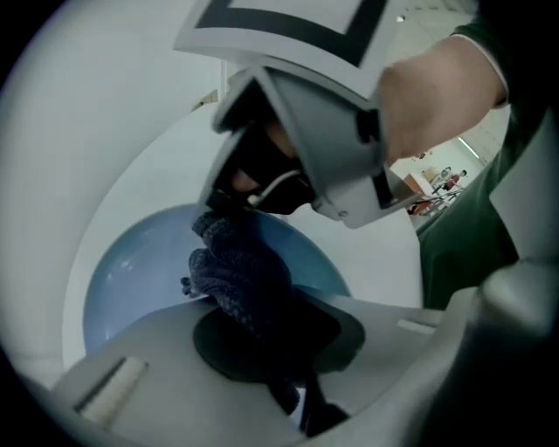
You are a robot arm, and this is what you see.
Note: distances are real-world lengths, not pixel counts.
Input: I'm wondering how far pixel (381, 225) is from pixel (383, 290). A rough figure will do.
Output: 12 centimetres.
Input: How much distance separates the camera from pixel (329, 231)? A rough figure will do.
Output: 21 centimetres.
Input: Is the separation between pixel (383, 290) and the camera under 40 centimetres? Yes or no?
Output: Yes.
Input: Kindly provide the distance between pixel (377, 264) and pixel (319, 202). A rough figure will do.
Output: 20 centimetres.
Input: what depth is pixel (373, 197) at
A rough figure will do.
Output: 9 centimetres.
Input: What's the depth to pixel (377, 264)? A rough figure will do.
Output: 19 centimetres.
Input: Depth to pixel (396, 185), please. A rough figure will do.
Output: 9 centimetres.
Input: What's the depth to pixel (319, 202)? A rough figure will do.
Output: 9 centimetres.
